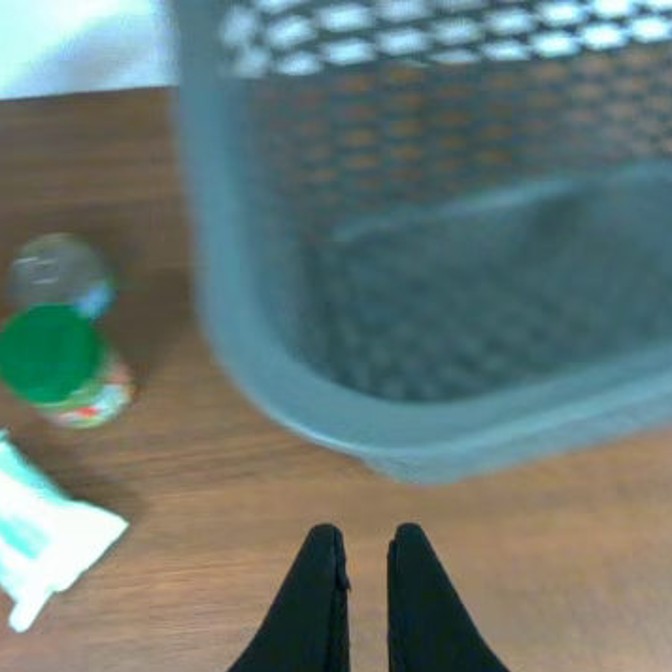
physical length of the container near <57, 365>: 99mm.
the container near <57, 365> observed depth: 407mm.
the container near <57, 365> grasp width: 62mm.
